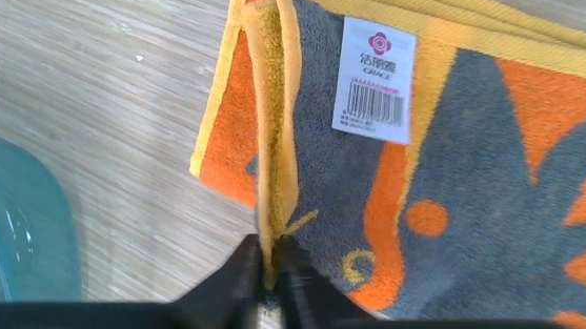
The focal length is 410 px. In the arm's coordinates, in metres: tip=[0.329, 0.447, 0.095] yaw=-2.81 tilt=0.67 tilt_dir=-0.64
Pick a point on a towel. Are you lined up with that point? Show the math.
Towel: pixel (479, 220)
Going straight down, the gripper lands at: (331, 184)
Gap right in the image ≈ 0.071 m
Gap up in the image ≈ -0.002 m
Image right, in the arm's axes = (cos(yaw), sin(yaw)) = (cos(-2.81), sin(-2.81)) = (-0.946, -0.326)
Image up, in the arm's axes = (-sin(yaw), cos(yaw)) = (0.326, -0.946)
Move = gap right × image right + gap up × image up = 0.071 × (-0.946, -0.326) + (-0.002) × (0.326, -0.946) = (-0.068, -0.021) m
New position = tip + move = (0.329, 0.447) + (-0.068, -0.021) = (0.261, 0.426) m
Distance to move = √((-0.068)² + (-0.021)²) = 0.071 m
Lined up (within 0.02 m)? 0.071 ≥ 0.02, so no
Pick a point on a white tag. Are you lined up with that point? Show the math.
White tag: pixel (371, 107)
Going straight down, the gripper lands at: (331, 184)
Gap right in the image ≈ 0.023 m
Gap up in the image ≈ 0.045 m
Image right, in the arm's axes = (cos(yaw), sin(yaw)) = (cos(-2.81), sin(-2.81)) = (-0.946, -0.326)
Image up, in the arm's axes = (-sin(yaw), cos(yaw)) = (0.326, -0.946)
Move = gap right × image right + gap up × image up = 0.023 × (-0.946, -0.326) + 0.045 × (0.326, -0.946) = (-0.007, -0.050) m
New position = tip + move = (0.329, 0.447) + (-0.007, -0.050) = (0.322, 0.397) m
Distance to move = √((-0.007)² + (-0.050)²) = 0.050 m
Lined up (within 0.02 m)? 0.050 ≥ 0.02, so no
